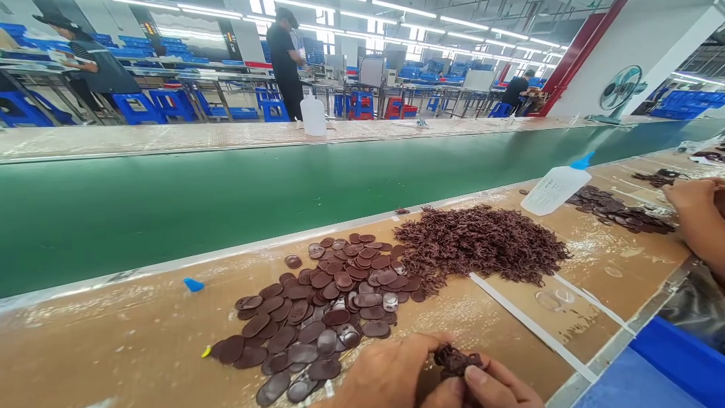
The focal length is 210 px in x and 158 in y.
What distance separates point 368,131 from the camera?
109.8cm

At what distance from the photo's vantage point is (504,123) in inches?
62.40

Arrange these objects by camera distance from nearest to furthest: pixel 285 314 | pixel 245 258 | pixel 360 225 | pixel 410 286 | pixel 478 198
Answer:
pixel 285 314, pixel 410 286, pixel 245 258, pixel 360 225, pixel 478 198

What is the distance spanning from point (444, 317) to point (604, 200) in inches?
28.22

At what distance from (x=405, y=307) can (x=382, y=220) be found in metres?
0.234

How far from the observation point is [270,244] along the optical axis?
0.412 m

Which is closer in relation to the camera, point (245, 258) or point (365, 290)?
point (365, 290)

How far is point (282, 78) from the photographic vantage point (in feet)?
8.986

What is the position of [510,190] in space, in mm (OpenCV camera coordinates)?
(448, -54, 610)

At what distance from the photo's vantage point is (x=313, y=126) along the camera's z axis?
0.964 m

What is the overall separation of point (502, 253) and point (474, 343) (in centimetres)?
19.9

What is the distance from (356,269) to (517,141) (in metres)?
1.939

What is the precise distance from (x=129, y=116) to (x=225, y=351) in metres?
4.132

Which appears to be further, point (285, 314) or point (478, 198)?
point (478, 198)

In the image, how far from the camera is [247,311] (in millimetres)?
295

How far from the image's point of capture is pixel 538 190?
0.490 metres

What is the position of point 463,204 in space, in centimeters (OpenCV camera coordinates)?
(26.6, 0.3, 53.7)

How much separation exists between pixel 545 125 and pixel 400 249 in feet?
6.926

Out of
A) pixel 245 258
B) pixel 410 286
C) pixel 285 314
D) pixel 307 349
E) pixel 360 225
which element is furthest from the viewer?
pixel 360 225

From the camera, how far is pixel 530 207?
52.1 centimetres

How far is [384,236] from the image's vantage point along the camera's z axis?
1.376ft

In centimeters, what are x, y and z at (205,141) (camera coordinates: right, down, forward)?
(-56.1, -29.7, 84.6)

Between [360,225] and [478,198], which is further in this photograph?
[478,198]
